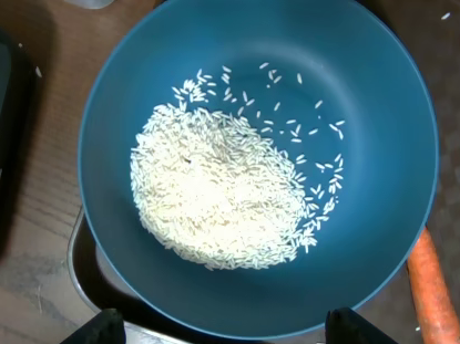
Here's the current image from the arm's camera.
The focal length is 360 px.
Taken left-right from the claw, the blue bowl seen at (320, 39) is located 5.7 centimetres right.
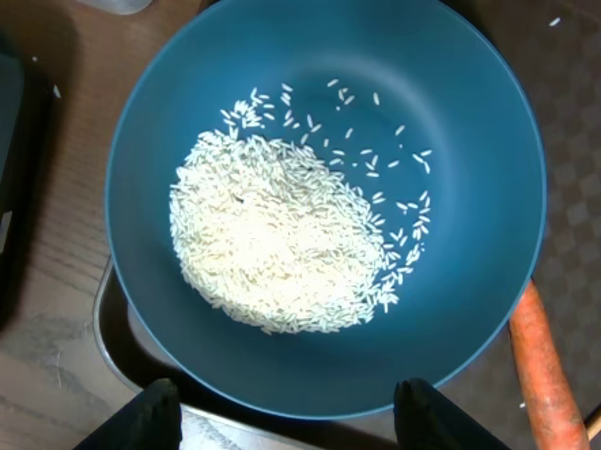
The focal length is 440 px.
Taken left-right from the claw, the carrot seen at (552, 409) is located 15.2 centimetres right.
